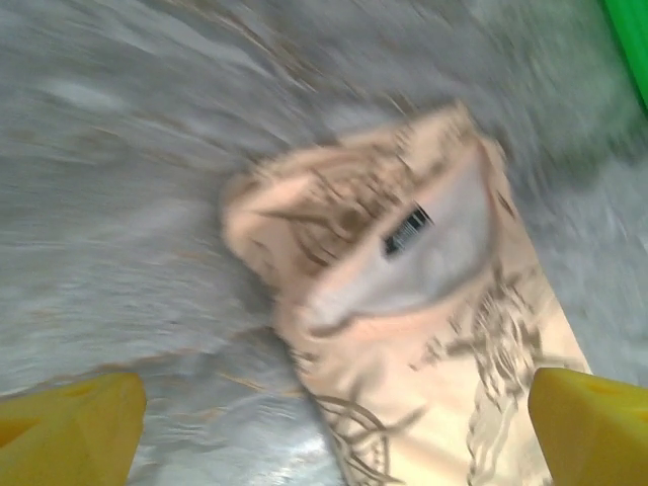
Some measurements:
[INFO] depth of the t-shirt near column 436, row 324: 23.3 cm
[INFO] measured depth of the spot at pixel column 158, row 348: 19.9 cm
[INFO] dist the t-shirt near column 436, row 324 to the spot at pixel column 369, row 247: 6.1 cm
[INFO] the spot at pixel column 590, row 172 compared to the spot at pixel column 369, row 247, nearer: the spot at pixel column 369, row 247
[INFO] the spot at pixel column 290, row 180 depth value: 22.5 cm
